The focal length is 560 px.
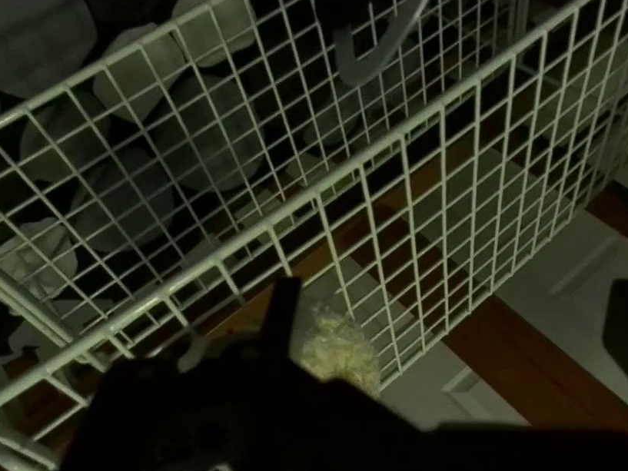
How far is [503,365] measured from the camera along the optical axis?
1.984 ft

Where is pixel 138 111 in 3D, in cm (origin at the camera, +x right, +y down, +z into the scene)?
(-17.3, -12.3, 56.8)

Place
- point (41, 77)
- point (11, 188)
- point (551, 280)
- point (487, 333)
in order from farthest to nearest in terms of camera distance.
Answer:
point (551, 280) > point (487, 333) > point (11, 188) > point (41, 77)

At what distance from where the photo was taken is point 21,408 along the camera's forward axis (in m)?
0.693

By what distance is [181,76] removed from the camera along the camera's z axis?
57.7cm

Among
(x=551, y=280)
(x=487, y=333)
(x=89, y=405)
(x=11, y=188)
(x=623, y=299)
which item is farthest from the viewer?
(x=551, y=280)

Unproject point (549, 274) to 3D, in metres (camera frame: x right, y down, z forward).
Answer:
(0.589, 0.098, 1.383)

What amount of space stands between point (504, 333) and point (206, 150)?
0.395 m

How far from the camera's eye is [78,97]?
20.68 inches

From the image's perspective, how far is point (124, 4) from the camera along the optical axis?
1.652 ft

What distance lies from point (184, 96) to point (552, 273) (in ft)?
3.619

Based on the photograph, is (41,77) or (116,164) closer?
(41,77)

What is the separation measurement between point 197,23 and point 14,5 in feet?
0.525

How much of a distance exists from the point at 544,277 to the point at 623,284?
4.387ft

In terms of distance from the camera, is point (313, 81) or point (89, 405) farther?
point (313, 81)

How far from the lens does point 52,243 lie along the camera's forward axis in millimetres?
621

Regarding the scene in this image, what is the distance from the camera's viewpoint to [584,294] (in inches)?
52.87

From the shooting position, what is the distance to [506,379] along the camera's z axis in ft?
1.959

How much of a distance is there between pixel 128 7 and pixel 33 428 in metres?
0.485

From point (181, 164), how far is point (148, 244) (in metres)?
0.110

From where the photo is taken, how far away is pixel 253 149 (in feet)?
2.262

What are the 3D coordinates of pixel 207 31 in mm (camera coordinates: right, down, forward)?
(-105, -203, 566)

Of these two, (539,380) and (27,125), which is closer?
(27,125)
